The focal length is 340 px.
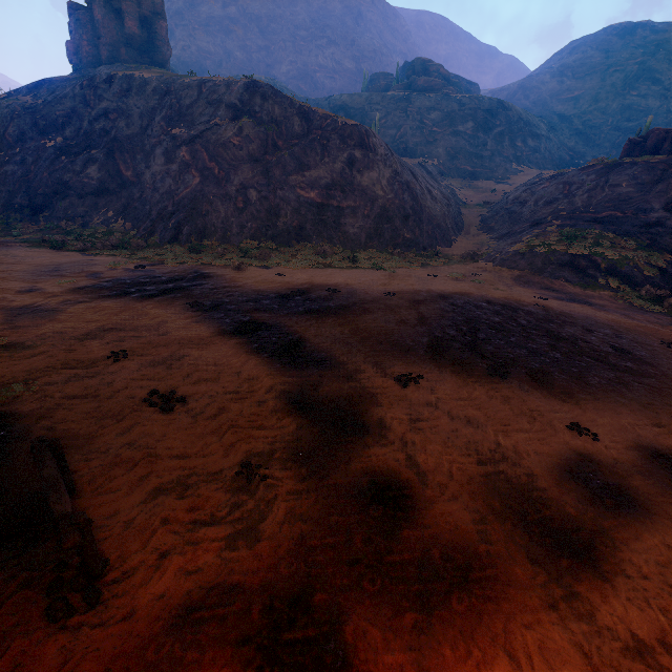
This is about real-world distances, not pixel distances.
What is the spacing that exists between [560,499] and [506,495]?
28.8 inches

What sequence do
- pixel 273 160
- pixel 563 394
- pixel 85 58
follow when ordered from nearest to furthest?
1. pixel 563 394
2. pixel 273 160
3. pixel 85 58

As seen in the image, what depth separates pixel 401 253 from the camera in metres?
24.4

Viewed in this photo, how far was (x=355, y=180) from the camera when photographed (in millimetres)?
26297

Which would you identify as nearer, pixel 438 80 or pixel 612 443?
pixel 612 443

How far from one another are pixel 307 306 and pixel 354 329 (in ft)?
8.98

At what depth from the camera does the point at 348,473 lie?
17.7ft

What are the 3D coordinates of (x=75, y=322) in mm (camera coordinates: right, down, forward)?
(-7905, -398, 10180)

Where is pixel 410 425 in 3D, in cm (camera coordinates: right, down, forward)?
(145, 176, 660)

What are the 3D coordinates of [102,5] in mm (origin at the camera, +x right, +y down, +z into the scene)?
(-27378, -38698, 39375)

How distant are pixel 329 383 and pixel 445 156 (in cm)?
5353

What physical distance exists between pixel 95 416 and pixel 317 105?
70.5 metres

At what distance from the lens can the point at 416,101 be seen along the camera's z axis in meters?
54.3

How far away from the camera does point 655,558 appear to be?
420cm

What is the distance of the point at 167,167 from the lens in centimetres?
2689

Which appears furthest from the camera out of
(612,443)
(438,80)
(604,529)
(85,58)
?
(438,80)

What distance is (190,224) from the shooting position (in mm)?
22953

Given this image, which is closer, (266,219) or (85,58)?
(266,219)

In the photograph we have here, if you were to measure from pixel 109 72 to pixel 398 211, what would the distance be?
32294mm

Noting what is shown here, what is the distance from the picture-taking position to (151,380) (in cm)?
754

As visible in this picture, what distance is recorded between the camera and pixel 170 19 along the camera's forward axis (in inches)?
2785

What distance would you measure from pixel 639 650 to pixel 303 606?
348 centimetres
